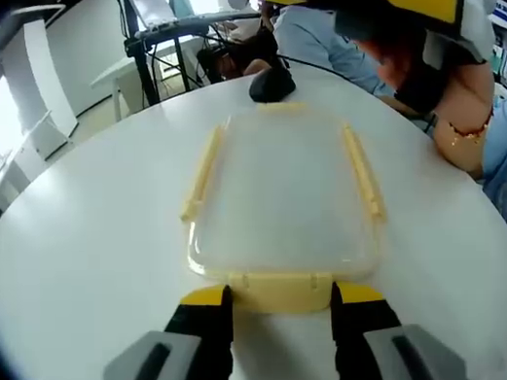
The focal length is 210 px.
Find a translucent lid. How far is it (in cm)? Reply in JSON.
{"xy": [283, 210], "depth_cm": 16.0}
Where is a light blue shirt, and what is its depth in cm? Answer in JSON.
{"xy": [305, 33], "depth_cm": 44.0}
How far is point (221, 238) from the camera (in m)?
0.146
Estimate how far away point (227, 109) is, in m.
0.271
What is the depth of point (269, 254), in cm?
13.7
